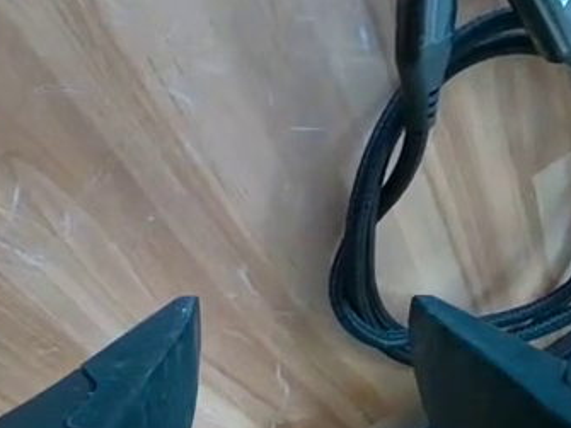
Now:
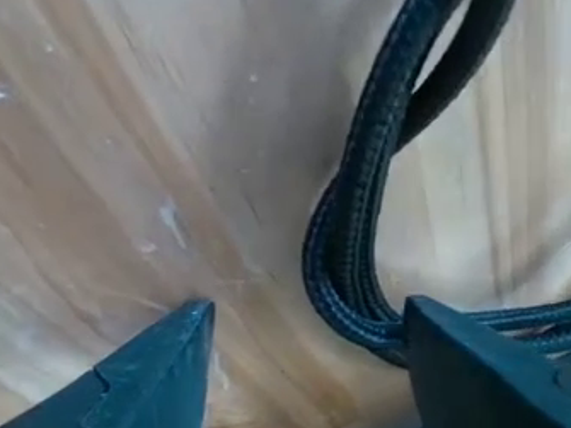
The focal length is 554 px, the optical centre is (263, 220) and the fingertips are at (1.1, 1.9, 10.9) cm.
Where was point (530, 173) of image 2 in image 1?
[478, 219]
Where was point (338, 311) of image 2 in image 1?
[357, 324]
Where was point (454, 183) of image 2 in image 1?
[424, 232]
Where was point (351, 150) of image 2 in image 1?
[349, 224]
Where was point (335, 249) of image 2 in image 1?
[349, 284]
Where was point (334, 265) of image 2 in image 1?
[350, 294]
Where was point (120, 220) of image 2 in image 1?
[215, 281]
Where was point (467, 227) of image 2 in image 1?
[440, 261]
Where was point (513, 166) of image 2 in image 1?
[464, 216]
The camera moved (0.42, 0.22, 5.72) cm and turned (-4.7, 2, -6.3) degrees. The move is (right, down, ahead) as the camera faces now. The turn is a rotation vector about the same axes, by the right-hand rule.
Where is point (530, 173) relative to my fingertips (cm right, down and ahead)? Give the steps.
Match in image 1: (478, 219)
Lens distortion: small
With the camera's turn undone = (478, 219) rotated by (4.7, -2, 6.3) degrees = (458, 196)
Disparity in x = 458 - 530 = -72 px
Pixels from centre = 458 - 263 = 195 px
Depth = (focal length * move right - pixels from centre * move ahead) / disparity = (554 * 0.42 - 195 * 5.72) / (-72) = (232.68 - 1115.4) / (-72) = -882.72 / (-72) = 12.3 cm
Right of the camera = (x - centre x) * depth / focal length = (530 - 263) * 12.3 / 554 = 5.9 cm
Down from the camera = (y - centre y) * depth / focal length = (173 - 220) * 12.3 / 554 = -1.0 cm
From the fingertips = (right, down, depth) - fingertips = (5.9, -1.0, 12.3) - (1.1, 1.9, 10.9) = (4.8, -2.9, 1.4) cm
Between the fingers? no
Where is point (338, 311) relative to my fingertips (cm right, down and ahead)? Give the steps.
Match in image 1: (357, 324)
Lens distortion: small
With the camera's turn undone = (357, 324) rotated by (4.7, -2, 6.3) degrees = (327, 286)
Disparity in y = 286 - 311 = -25 px
Pixels from centre = 286 - 220 = 66 px
Depth = (focal length * move down - pixels from centre * move ahead) / disparity = (554 * 0.22 - 66 * 5.72) / (-25) = (121.88 - 377.52) / (-25) = -255.64 / (-25) = 10.2 cm
Right of the camera = (x - centre x) * depth / focal length = (338 - 263) * 10.2 / 554 = 1.4 cm
Down from the camera = (y - centre y) * depth / focal length = (311 - 220) * 10.2 / 554 = 1.7 cm
From the fingertips = (right, down, depth) - fingertips = (1.4, 1.7, 10.2) - (1.1, 1.9, 10.9) = (0.3, -0.2, -0.7) cm
Between the fingers? yes
